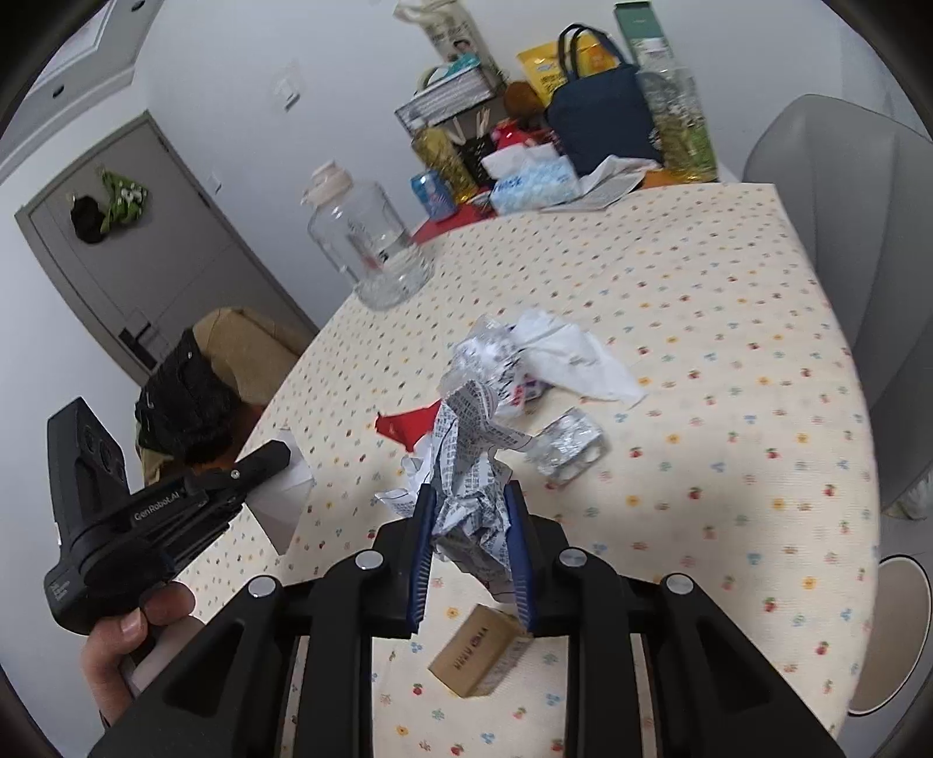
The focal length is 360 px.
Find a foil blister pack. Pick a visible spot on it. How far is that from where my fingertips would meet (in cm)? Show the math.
Where the fingertips would meet: at (469, 498), depth ≈ 12.9 cm
Foil blister pack: at (569, 446), depth ≈ 20.0 cm
Ahead = object depth - fingertip depth = 20.0 - 12.9 = 7.1 cm
Right of the fingertips ≈ 5.8 cm
Down from the fingertips ≈ -0.9 cm
Total distance = √(ahead² + right² + down²) = √(7.1² + 5.8² + (-0.9)²) = 9.2 cm
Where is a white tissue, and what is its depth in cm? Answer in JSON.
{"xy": [572, 356], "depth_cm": 24.8}
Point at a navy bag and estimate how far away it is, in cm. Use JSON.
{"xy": [601, 117], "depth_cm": 41.4}
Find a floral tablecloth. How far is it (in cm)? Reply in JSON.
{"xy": [729, 409], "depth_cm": 18.3}
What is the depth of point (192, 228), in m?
1.227
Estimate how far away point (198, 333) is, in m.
0.624
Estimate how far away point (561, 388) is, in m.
0.260
